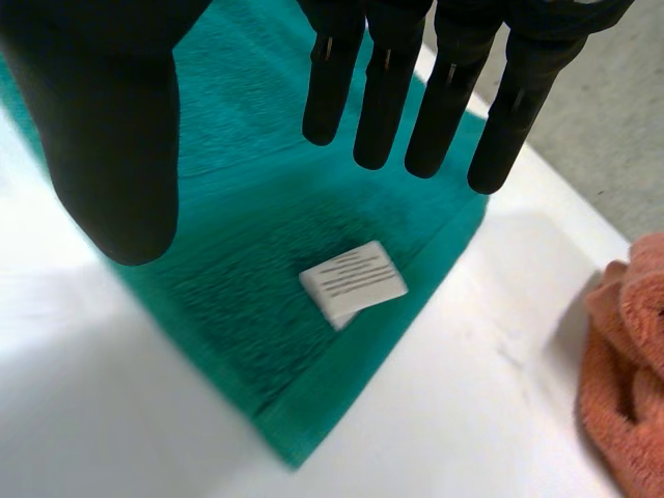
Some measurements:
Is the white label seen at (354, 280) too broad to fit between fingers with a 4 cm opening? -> nope
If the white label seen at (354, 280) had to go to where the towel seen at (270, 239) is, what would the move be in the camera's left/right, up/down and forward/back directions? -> 3.4 cm to the left / 1.7 cm up / 0.7 cm back
